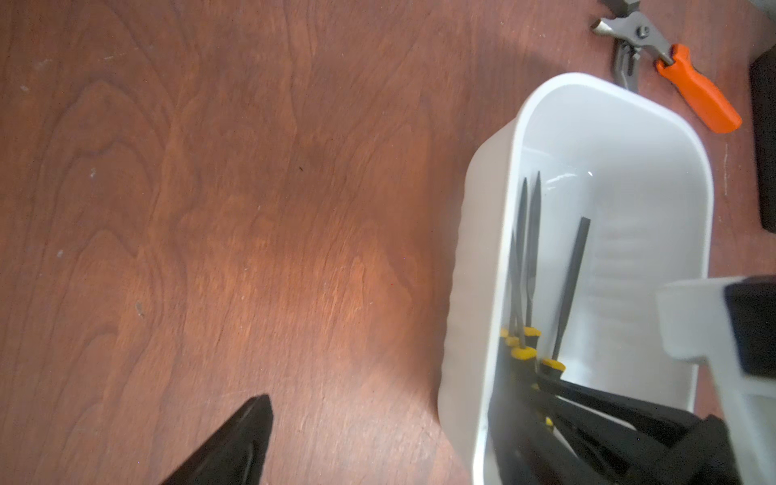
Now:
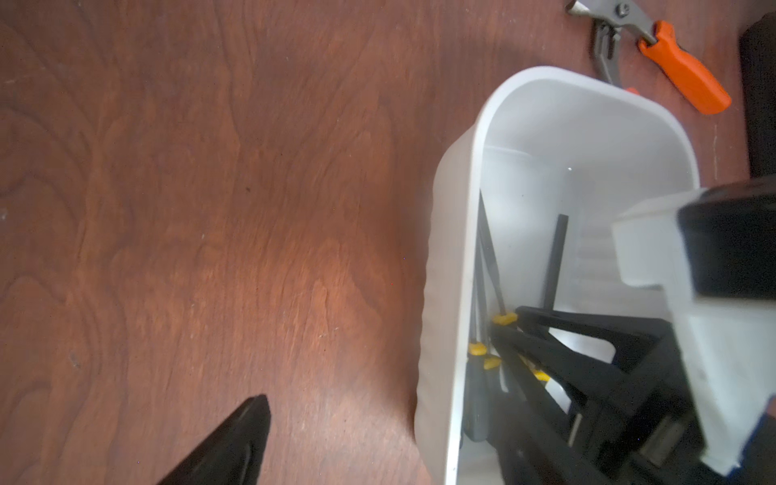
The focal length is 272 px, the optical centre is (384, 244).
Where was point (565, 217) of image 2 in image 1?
[587, 220]
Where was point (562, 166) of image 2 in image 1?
[583, 171]
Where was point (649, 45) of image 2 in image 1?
[666, 65]
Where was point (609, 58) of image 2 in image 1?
[629, 75]
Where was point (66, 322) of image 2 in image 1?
[136, 274]
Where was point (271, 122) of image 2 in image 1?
[325, 110]
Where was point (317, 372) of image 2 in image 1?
[351, 343]
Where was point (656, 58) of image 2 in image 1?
[672, 78]
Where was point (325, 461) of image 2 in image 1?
[353, 428]
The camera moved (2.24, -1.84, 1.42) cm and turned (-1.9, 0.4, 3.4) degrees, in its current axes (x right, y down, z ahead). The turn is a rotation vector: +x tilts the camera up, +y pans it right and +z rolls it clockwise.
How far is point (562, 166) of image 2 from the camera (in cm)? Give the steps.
In image 1: (583, 171)
Lens distortion: small
With the camera's turn undone = (583, 171) rotated by (1.9, -0.4, -3.4) degrees = (577, 150)
Disparity in y = 150 - 166 = -16 px
Pixels from centre = 150 - 244 = -94 px
Depth = (focal length · move down - pixels from centre · move ahead) / disparity = (272 · (-1.84) - (-94) · 1.42) / (-16) = (-500.48 - (-133.48)) / (-16) = -367 / (-16) = 22.9 cm
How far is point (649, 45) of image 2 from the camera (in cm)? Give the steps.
In image 1: (666, 65)
Lens distortion: small, but non-square pixels can throw off triangulation
Estimated depth ≈ 25.0 cm
